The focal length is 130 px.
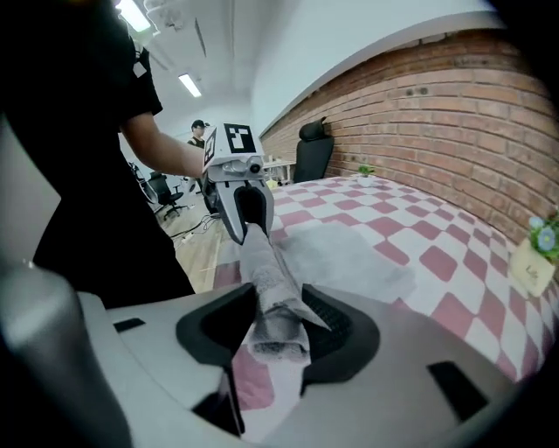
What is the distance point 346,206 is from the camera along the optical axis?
36.6cm

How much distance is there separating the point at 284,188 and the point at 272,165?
127.3 centimetres

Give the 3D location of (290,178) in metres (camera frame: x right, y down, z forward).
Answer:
(0.149, -0.607, 1.812)

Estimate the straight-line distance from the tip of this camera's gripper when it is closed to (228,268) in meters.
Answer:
0.14

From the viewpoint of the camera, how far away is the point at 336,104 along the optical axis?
743mm

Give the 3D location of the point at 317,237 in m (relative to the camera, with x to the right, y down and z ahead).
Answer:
(0.077, 0.034, 0.262)

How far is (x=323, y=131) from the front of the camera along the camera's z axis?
2.814ft

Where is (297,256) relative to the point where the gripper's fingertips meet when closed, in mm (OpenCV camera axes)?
(37, 9, 117)

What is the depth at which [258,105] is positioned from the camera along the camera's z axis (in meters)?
2.53

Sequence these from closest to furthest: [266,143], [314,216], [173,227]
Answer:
[314,216], [173,227], [266,143]

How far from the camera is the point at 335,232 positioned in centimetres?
26.7

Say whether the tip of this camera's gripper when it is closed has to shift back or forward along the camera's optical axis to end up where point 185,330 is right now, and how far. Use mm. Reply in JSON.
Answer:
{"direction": "back", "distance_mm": 66}

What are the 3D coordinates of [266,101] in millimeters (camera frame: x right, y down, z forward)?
(-231, -2121, 1856)

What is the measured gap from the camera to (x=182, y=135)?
324.2 cm

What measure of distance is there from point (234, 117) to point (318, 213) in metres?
4.70

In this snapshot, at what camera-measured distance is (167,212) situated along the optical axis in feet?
9.53

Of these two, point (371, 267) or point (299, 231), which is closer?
point (371, 267)

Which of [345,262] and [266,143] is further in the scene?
[266,143]

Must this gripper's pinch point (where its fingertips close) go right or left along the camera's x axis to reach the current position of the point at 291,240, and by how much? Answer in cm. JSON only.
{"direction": "right", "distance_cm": 3.0}

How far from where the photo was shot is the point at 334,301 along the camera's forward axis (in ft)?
0.24

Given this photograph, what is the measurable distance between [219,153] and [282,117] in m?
2.24

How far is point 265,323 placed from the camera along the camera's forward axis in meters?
0.08

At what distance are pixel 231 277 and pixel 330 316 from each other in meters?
0.17

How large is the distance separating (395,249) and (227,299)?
10.73 inches

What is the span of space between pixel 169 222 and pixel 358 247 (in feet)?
11.55

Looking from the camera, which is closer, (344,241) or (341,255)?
(341,255)

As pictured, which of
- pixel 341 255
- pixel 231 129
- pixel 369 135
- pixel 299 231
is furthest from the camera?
pixel 369 135
